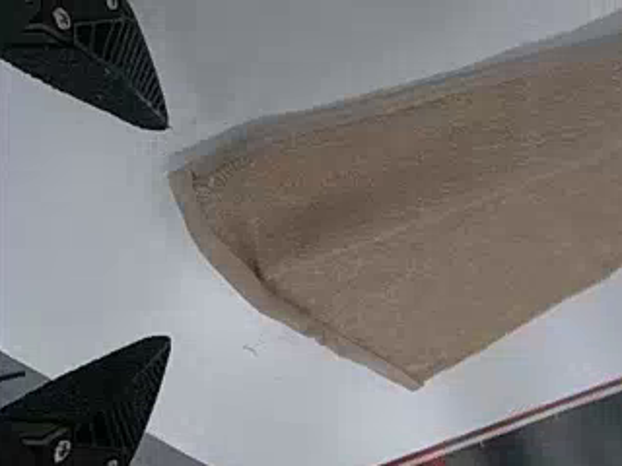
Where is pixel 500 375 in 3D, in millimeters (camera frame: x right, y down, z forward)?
(201, 152, 436)

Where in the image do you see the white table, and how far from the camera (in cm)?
[70,224], 24.8 cm

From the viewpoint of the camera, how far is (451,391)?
441 mm

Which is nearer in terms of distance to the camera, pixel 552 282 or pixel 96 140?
pixel 96 140

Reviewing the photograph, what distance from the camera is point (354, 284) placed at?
12.30 inches

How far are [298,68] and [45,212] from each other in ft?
0.526

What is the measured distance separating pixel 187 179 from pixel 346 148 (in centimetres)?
9.0

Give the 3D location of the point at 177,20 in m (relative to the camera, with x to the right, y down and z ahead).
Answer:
(-0.059, -0.095, 0.190)

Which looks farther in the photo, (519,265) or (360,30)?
(519,265)

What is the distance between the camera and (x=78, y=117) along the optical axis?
0.690ft

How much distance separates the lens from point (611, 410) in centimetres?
286.9

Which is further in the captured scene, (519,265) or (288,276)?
(519,265)

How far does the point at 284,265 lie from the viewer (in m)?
0.282

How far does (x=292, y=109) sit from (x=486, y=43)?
0.352 feet

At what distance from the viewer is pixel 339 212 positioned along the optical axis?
10.54 inches

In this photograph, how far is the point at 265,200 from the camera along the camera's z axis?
0.255 m

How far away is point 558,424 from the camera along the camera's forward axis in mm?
2879

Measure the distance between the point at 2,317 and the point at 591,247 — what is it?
1.418 ft
